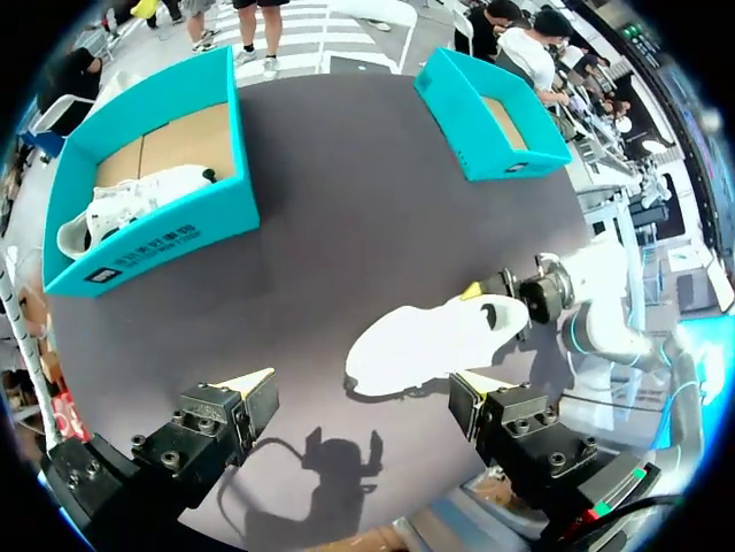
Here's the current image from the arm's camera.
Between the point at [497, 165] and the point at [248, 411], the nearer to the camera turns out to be the point at [248, 411].
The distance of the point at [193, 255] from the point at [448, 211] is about 44.1 cm.
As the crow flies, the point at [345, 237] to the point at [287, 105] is 29.2 cm.
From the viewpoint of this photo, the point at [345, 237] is 36.3 cm away.
